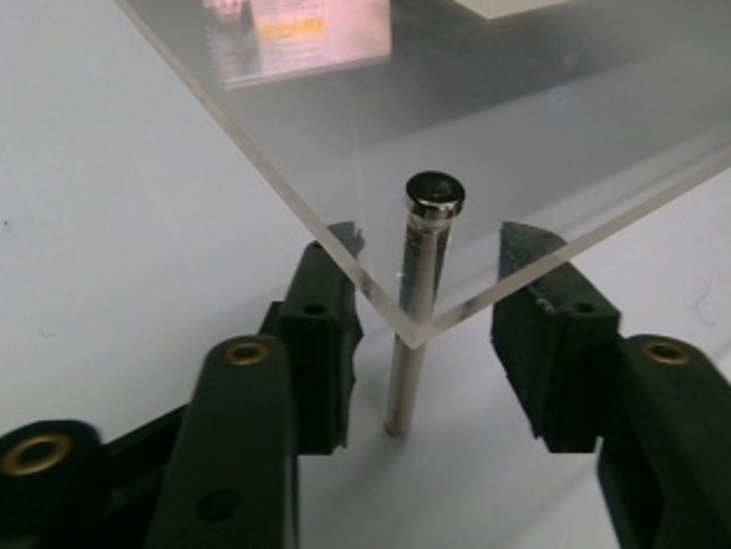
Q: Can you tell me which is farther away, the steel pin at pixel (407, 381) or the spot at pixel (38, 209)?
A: the spot at pixel (38, 209)
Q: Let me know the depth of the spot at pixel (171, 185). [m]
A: about 0.148 m
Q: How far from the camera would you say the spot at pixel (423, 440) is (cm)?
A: about 11.8 cm
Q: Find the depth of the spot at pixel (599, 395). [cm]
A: about 6.7 cm
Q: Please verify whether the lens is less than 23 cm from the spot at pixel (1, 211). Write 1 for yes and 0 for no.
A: 1
